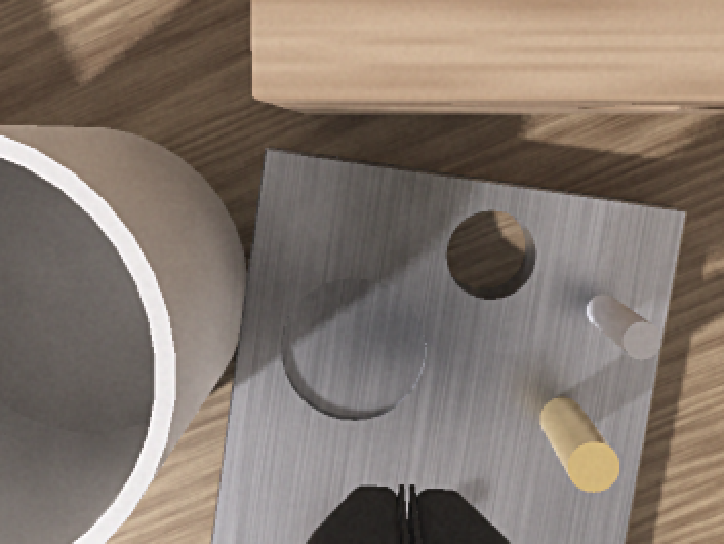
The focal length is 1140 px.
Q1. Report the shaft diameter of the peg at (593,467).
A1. 0.9cm

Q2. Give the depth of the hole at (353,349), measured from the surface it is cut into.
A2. 0.3cm

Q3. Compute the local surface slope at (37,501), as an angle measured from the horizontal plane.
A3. 90 degrees

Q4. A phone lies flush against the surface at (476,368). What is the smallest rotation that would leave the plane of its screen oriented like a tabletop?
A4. 0 degrees

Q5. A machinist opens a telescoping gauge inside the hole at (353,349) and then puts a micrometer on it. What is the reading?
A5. 3.1cm

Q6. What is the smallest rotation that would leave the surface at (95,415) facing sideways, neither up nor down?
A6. 90 degrees

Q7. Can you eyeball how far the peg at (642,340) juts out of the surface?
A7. 3.6cm

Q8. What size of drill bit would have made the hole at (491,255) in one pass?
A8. 1.9cm

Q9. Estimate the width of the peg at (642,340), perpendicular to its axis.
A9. 0.7cm

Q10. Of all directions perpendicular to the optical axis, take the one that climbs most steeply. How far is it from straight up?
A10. 83 degrees

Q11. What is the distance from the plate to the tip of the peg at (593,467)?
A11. 3.6cm

